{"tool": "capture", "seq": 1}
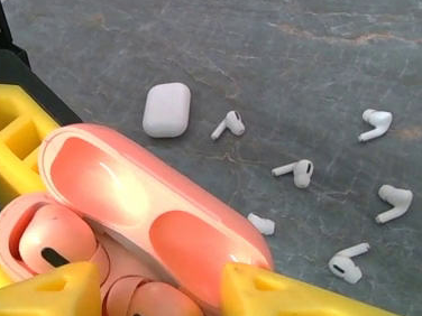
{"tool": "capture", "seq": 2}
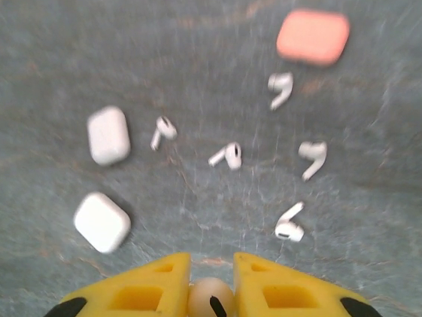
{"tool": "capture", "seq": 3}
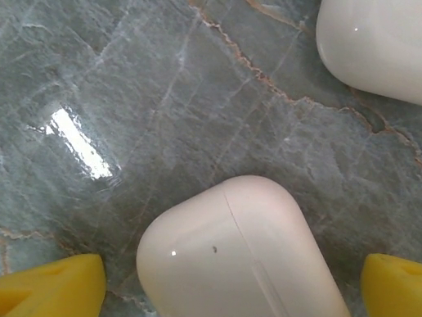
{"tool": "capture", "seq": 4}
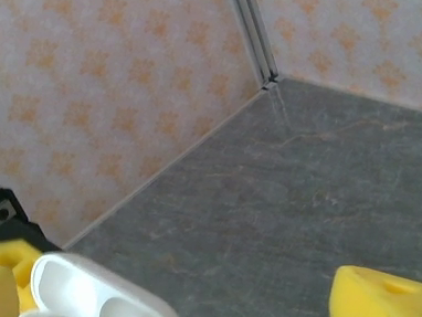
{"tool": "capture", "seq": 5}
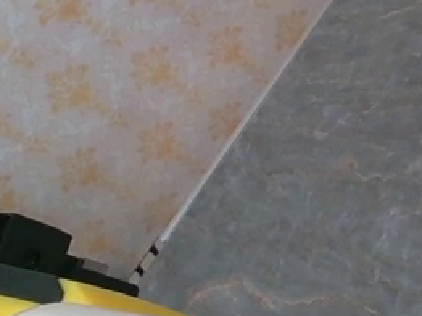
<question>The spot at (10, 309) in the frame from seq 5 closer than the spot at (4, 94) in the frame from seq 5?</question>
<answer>Yes.</answer>
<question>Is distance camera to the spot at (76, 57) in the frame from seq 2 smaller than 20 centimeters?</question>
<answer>No.</answer>
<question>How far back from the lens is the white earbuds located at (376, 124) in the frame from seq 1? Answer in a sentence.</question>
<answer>The white earbuds located at (376, 124) in the frame from seq 1 has a depth from the camera of 38.3 centimeters.</answer>
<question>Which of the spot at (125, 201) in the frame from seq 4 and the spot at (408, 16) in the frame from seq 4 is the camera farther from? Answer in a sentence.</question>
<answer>Checking the spot at (125, 201) in the frame from seq 4 against the spot at (408, 16) in the frame from seq 4, the farther from the camera turns out to be the spot at (125, 201) in the frame from seq 4.</answer>
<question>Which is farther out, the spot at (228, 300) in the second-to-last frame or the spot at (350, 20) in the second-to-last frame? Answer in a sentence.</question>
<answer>Looking at the spot at (228, 300) in the second-to-last frame and the spot at (350, 20) in the second-to-last frame, the one further back is the spot at (350, 20) in the second-to-last frame.</answer>
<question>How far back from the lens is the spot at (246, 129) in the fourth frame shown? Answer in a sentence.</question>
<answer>The distance from the camera to the spot at (246, 129) in the fourth frame shown comes out to 81.4 centimeters.</answer>
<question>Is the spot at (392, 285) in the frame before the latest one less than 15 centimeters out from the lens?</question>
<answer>Yes.</answer>
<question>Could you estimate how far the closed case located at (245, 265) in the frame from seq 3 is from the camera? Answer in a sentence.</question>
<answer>The closed case located at (245, 265) in the frame from seq 3 is at a depth of 7.3 centimeters.</answer>
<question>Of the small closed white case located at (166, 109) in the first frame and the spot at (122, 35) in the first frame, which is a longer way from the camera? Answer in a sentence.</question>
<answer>For the small closed white case located at (166, 109) in the first frame versus the spot at (122, 35) in the first frame, the deeper object is the spot at (122, 35) in the first frame.</answer>
